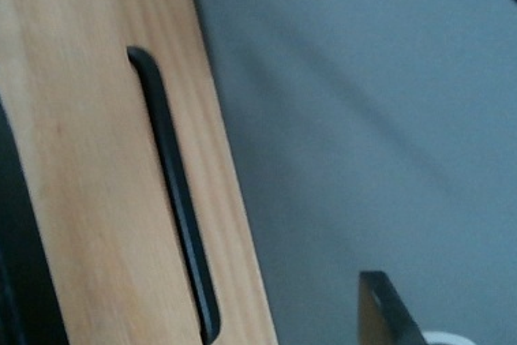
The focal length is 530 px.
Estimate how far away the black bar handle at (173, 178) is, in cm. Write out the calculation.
Physical size ≈ 15.8 cm
Endpoints: (140, 47), (215, 337)
Size in the image = √((215 - 140)² + (337 - 47)²) = 300 px
Depth = focal length × physical size / size in the image = 530 × 15.8 / 300 = 27.9 cm
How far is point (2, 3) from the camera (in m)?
0.180
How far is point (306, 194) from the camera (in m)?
0.381
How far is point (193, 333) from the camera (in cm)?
23.5
